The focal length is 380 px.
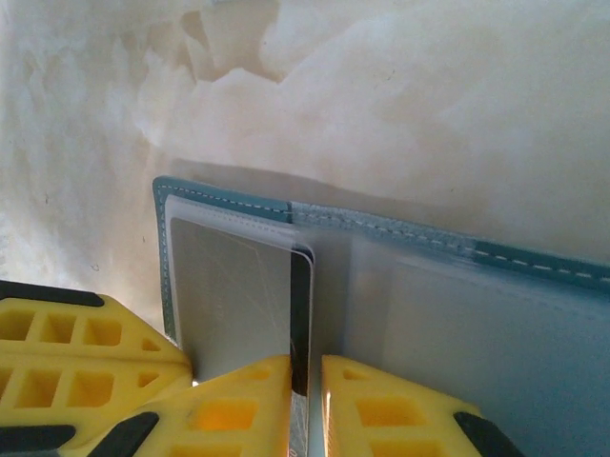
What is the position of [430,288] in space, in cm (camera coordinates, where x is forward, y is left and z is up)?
(7.8, -2.6, -1.2)

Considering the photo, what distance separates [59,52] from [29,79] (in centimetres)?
4.0

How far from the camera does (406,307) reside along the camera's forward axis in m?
0.08

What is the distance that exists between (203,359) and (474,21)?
116 millimetres

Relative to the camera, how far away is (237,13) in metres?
0.10

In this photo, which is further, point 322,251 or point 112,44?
point 112,44

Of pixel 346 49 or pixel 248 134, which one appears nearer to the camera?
pixel 346 49

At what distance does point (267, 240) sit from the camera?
9.8 cm

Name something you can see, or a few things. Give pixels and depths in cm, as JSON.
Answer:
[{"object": "card holder", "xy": [534, 267], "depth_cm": 6.8}, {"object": "grey VIP card", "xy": [229, 295], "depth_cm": 11.0}]

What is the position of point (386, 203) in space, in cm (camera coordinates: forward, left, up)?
(8.5, -1.8, 0.7)

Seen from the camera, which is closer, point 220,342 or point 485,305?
point 485,305

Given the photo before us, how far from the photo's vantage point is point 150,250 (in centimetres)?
14.6

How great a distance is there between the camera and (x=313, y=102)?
0.09 metres

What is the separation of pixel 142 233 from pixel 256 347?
0.239ft

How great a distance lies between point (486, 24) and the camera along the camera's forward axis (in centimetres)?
6.8

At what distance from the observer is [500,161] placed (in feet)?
0.23

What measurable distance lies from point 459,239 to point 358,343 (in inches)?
1.37

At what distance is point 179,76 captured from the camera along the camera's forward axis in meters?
0.12
